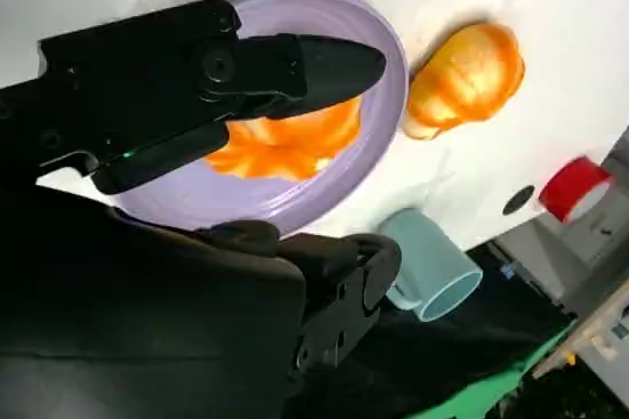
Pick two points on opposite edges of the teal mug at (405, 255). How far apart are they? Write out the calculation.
Real size ~ 11.6 cm
Edges: (378, 227), (455, 305)
Apparent size = sqrt((455 - 378)**2 + (305 - 227)**2) = 110 px
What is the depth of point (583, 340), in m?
2.006
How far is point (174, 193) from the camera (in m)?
0.281
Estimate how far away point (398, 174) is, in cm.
42.4
